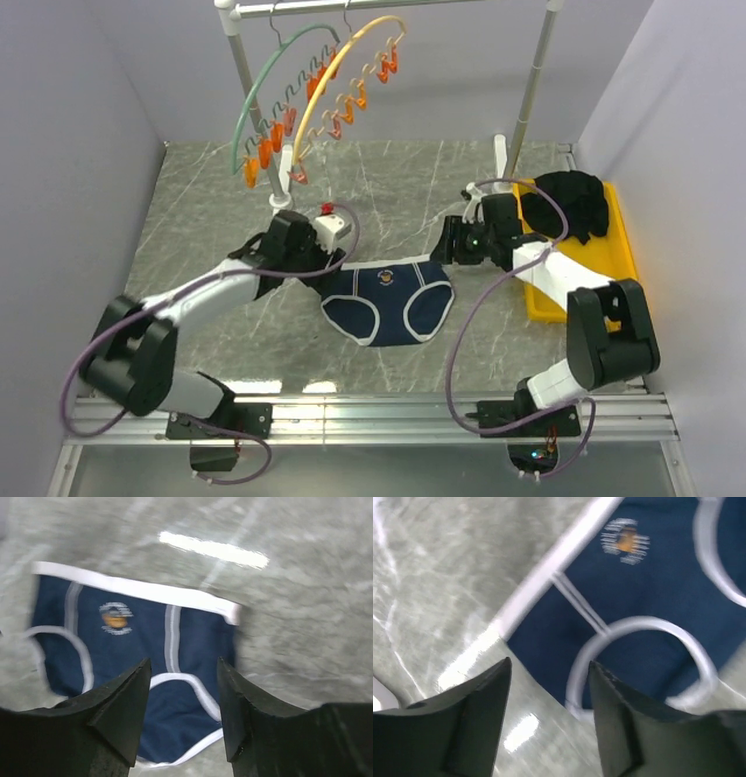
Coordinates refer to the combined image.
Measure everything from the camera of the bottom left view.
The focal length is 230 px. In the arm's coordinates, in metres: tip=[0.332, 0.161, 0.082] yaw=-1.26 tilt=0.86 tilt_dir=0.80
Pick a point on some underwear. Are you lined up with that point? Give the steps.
Underwear: at (133, 643)
Where the gripper would land, going straight down: (218, 648)
Offset right in the picture ~ -0.096 m
Offset up in the picture ~ -0.004 m
Picture right, in the arm's axes = (cos(yaw), sin(yaw)) = (cos(-1.26), sin(-1.26)) = (0.306, -0.952)
Picture up, in the arm's axes = (-sin(yaw), cos(yaw)) = (0.952, 0.306)
Move = offset right * picture right + offset up * picture up = -0.096 * (0.306, -0.952) + (-0.004) * (0.952, 0.306) = (-0.033, 0.090) m
New position = tip + move = (0.332, 0.161) + (-0.033, 0.090) = (0.299, 0.251) m
Length of the move = sqrt((-0.033)**2 + 0.090**2) = 0.096 m
Lined up (within 0.02 m)? 0.096 >= 0.02, so no
